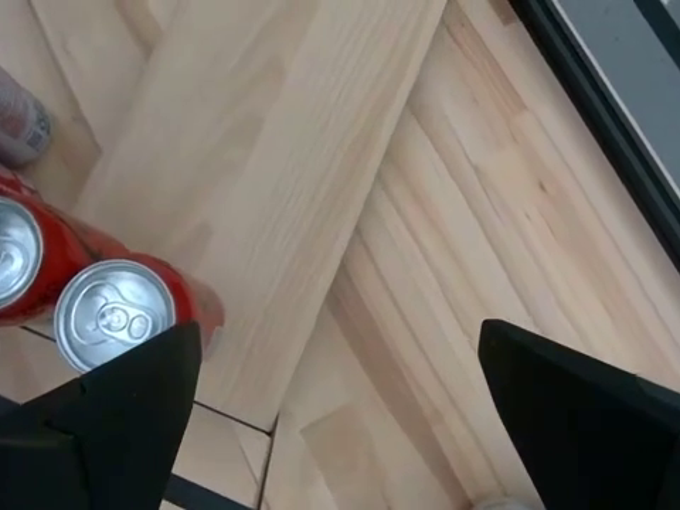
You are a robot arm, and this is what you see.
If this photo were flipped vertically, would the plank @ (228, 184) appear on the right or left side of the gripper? left
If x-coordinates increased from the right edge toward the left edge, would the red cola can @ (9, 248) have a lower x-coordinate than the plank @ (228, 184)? no
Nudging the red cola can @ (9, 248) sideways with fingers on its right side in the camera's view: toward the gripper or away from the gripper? away from the gripper
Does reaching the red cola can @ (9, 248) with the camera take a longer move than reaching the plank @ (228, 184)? no
